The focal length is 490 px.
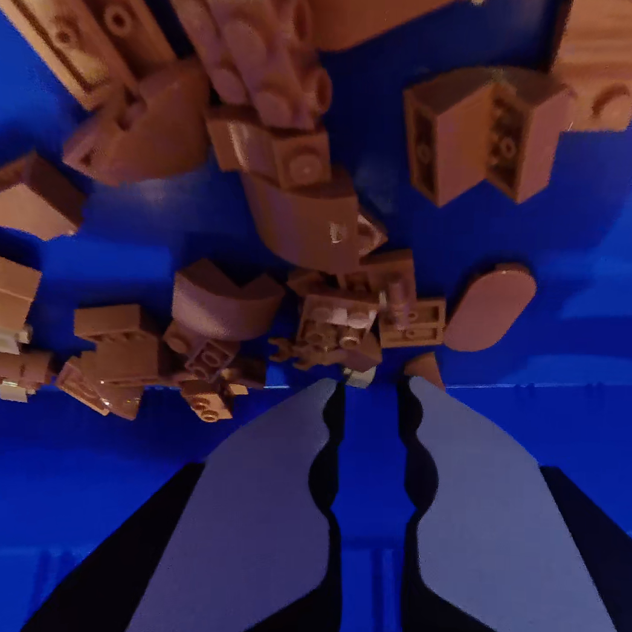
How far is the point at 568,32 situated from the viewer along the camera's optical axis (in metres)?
0.067

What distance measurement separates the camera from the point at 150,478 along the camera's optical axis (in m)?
0.142

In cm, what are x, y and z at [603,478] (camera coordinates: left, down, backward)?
(-8.7, 4.9, -13.0)

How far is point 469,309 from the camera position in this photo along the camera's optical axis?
0.114m

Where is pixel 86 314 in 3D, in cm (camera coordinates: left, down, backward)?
(5.2, 0.2, -12.3)

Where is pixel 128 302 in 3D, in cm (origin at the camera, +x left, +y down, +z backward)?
(4.3, -0.1, -12.3)

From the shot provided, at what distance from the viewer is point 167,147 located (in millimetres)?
80

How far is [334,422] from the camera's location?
0.115 m

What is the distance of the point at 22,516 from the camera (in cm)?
13.9

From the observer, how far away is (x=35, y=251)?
0.111 m

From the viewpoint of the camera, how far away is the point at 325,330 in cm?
11.1

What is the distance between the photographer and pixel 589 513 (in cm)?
7.4
